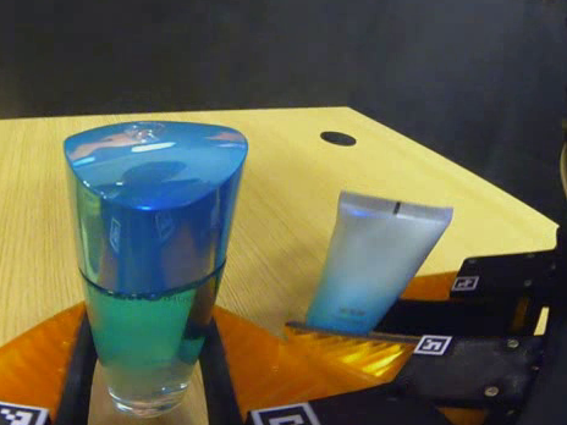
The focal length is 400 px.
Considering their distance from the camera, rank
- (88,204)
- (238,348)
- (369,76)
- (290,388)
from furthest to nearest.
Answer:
(369,76), (238,348), (290,388), (88,204)

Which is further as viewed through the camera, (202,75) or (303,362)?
(202,75)

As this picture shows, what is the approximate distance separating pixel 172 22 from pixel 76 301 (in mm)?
433

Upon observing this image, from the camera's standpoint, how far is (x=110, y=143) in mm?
87

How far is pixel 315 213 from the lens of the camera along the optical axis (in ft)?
1.308

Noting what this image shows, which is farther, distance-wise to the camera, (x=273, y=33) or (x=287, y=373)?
(x=273, y=33)

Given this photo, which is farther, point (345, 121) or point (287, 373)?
point (345, 121)

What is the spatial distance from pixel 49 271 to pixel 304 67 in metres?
0.536

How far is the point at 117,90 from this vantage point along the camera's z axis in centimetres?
49.6

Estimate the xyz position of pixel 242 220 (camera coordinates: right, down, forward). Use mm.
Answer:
(-38, 8, 363)

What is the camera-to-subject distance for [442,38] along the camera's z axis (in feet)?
1.879

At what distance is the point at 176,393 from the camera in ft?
0.482

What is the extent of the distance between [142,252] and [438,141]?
71.8 centimetres

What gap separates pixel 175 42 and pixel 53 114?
0.219 metres

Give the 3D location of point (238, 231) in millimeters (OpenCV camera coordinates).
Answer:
(-39, 19, 348)

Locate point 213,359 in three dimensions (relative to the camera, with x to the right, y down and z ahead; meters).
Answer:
(-0.018, 0.052, 0.113)

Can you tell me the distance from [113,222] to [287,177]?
382mm

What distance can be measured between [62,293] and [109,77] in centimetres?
38.0

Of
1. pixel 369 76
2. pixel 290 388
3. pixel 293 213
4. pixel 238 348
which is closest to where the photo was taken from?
pixel 290 388

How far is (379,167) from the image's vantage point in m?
0.520

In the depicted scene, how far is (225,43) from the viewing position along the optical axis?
0.523 m

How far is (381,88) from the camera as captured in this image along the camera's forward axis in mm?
659

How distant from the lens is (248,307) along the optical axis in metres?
0.274
